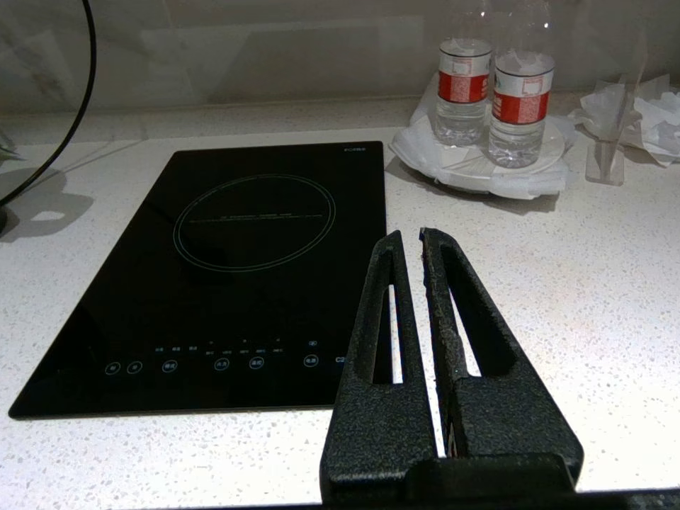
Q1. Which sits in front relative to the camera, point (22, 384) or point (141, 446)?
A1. point (141, 446)

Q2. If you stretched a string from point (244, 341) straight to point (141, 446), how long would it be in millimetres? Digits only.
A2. 110

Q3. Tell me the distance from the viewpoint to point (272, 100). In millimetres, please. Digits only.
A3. 707

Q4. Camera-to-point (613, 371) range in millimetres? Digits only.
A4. 352

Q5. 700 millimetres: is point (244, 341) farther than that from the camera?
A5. no

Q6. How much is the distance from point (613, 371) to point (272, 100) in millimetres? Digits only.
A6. 583

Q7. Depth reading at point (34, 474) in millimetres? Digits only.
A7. 349

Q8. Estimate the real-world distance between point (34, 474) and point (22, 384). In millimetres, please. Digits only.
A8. 92

